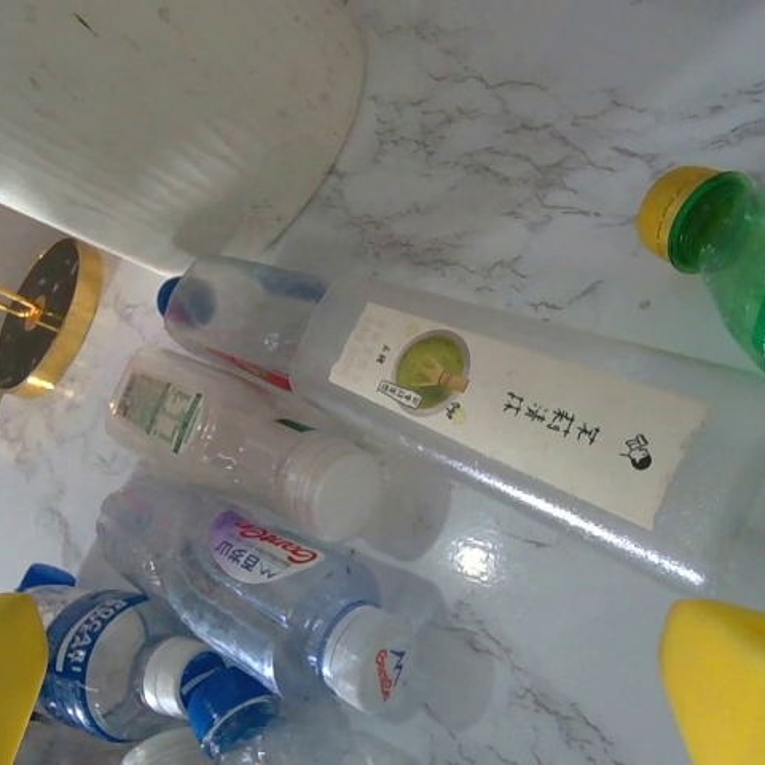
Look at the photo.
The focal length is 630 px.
- With the gripper opened to 2 inches, will the white cap @ (365, 662) fit between the fingers? Reply YES or NO.
- YES
- Quick check: how far is the white cap @ (365, 662) from the yellow cap @ (665, 198)?
- roughly 6.9 inches
- distance camera the white cap @ (365, 662)
- roughly 8.0 inches
